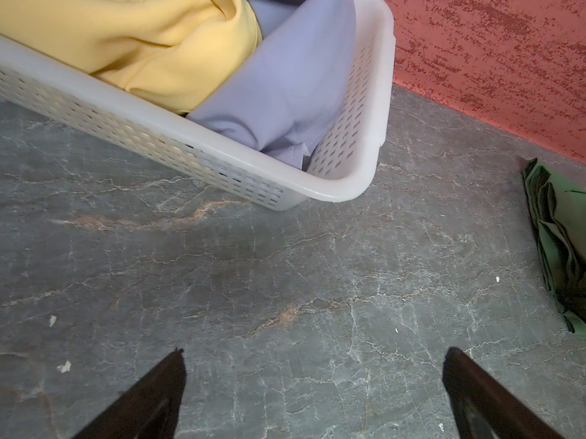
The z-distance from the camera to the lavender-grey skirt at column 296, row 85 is 16.8cm.
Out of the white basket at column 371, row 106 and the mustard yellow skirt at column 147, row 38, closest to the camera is the mustard yellow skirt.
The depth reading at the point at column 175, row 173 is 24.6cm.
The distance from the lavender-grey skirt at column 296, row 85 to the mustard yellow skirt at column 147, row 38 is 8.6cm.
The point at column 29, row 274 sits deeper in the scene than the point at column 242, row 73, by 3.5cm.
